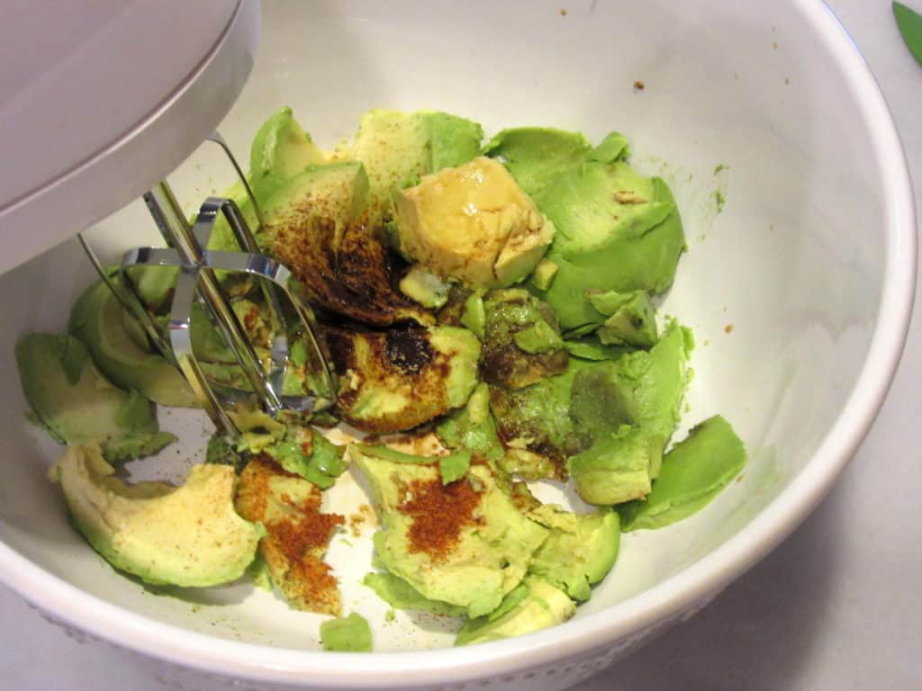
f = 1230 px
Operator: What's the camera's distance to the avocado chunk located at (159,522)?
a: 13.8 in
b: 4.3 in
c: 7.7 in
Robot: a
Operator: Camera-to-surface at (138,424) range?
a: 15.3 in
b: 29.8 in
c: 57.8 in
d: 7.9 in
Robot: a
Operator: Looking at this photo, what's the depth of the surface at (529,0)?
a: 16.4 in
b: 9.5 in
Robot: a
